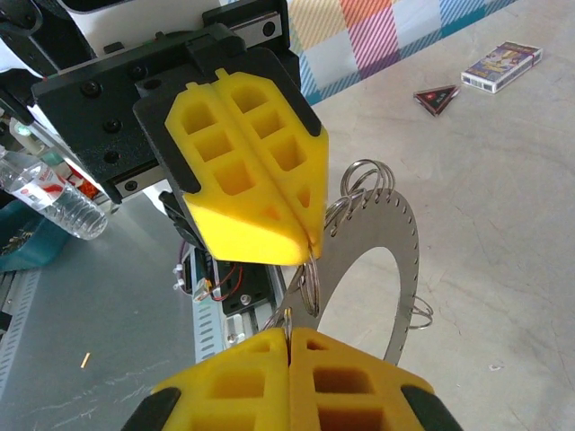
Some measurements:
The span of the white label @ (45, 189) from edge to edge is 4.6 cm.
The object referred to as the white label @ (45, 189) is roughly 6.7 cm long.
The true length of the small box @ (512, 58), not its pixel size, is 9.1 cm.
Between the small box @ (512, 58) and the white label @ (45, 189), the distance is 75.7 cm.
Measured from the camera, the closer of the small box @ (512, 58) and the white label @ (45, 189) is the small box.
